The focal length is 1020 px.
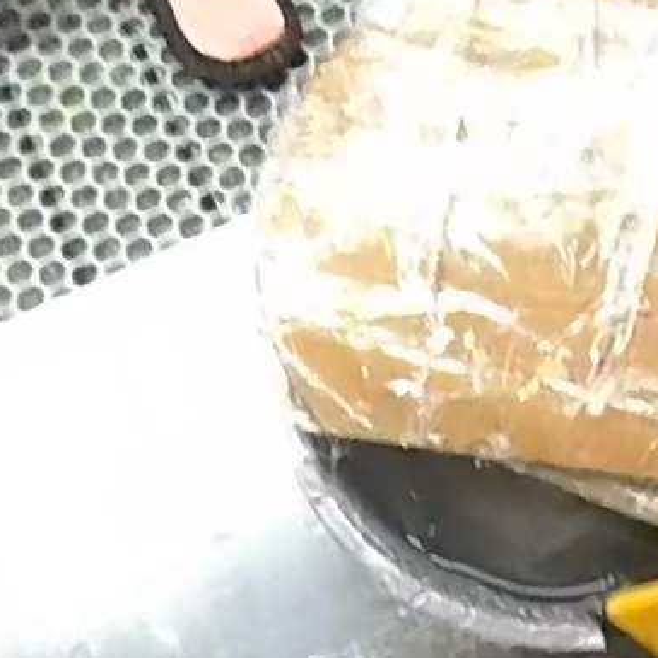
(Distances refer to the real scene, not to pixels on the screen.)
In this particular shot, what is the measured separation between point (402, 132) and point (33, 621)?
0.772 feet

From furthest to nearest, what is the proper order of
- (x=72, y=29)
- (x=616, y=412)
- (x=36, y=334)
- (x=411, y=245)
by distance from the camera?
(x=72, y=29)
(x=36, y=334)
(x=411, y=245)
(x=616, y=412)

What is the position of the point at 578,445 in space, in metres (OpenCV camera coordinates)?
(0.083, 0.038, 0.328)

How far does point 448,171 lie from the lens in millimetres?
366

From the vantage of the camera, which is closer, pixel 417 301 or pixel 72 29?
pixel 417 301

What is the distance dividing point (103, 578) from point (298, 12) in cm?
28.3

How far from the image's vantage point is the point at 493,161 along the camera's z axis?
367mm

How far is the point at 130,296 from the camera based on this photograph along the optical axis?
0.471 meters

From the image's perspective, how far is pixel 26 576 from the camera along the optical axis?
1.366 ft

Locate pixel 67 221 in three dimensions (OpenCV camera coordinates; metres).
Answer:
(-0.118, -0.048, 0.493)

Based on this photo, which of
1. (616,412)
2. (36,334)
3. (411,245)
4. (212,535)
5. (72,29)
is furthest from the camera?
(72,29)

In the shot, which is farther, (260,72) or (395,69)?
(260,72)

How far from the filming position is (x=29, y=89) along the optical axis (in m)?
0.522

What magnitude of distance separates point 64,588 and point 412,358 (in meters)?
0.174

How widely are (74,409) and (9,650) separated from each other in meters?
0.102

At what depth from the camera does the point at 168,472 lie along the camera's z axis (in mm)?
424

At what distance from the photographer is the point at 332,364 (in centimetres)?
35.0

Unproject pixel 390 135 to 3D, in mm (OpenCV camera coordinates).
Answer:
(23, -69, 373)

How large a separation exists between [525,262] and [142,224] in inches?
8.00

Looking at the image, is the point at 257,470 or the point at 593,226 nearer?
the point at 593,226

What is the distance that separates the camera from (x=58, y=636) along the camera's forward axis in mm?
403

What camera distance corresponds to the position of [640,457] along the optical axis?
0.321 m

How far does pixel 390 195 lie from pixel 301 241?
0.035 meters
